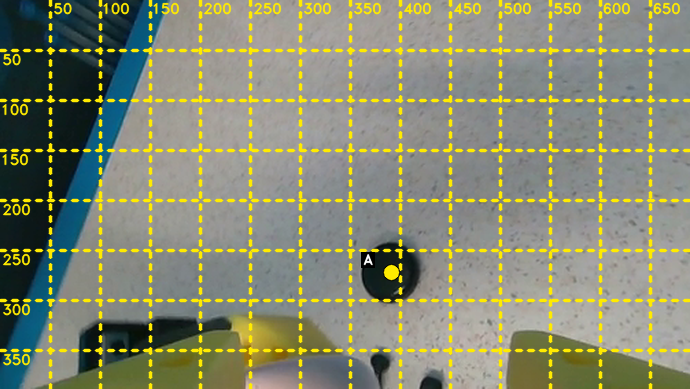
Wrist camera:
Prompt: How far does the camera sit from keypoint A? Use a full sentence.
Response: The distance between the lens and keypoint A is 42.9 cm.

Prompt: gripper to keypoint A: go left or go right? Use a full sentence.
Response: The side of the gripper that keypoint A is on is the right.

